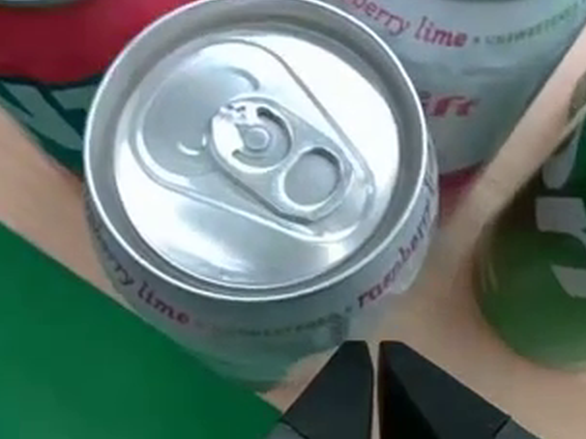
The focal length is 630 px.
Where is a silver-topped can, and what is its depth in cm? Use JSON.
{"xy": [262, 163], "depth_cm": 9.8}
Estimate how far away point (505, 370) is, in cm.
21.2
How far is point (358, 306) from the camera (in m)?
0.103
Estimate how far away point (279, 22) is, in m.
0.105
